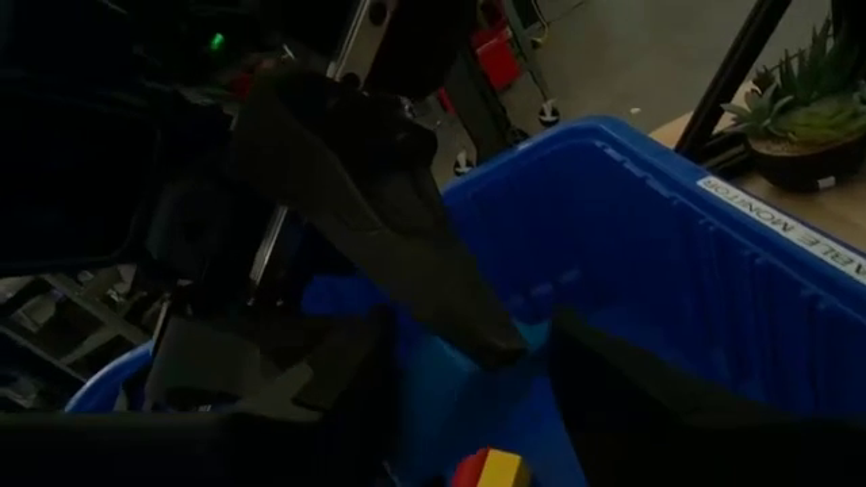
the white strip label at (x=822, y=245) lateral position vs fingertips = 140 mm to the right.
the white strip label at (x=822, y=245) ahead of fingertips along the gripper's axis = 63 mm.
